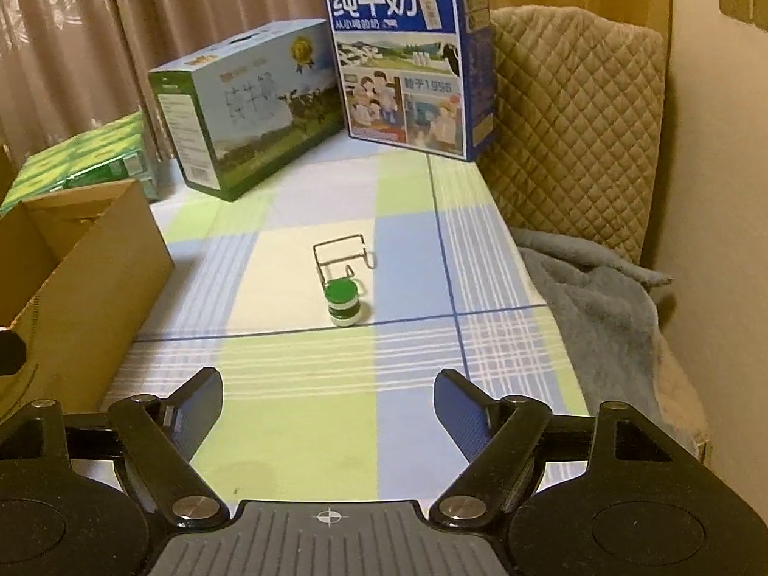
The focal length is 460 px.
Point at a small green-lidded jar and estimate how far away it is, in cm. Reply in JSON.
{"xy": [341, 295], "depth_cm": 40.9}
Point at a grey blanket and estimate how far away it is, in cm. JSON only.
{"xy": [598, 298], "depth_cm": 65.6}
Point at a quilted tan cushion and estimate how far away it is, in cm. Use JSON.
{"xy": [571, 160], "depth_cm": 70.3}
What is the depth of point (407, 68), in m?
0.587
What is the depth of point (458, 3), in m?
0.477
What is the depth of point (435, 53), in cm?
54.3
